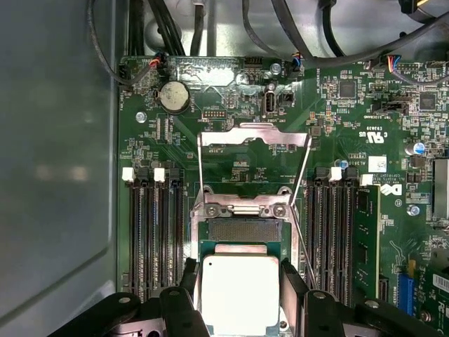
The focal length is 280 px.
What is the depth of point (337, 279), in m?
0.194
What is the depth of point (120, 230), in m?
0.195
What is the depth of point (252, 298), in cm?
14.4
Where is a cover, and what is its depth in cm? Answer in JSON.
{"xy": [252, 129], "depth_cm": 14.6}
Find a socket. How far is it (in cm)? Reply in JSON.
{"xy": [242, 229], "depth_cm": 15.1}
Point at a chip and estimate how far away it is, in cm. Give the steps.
Position in the image: (238, 295)
Edge pixels: (201, 295), (278, 295)
Apparent size = 278 - 201 = 77 px
Real size ~ 4.0 cm
Distance from the camera = focal length * real size / apparent size = 280 * 4.0 / 77 = 14.5 cm
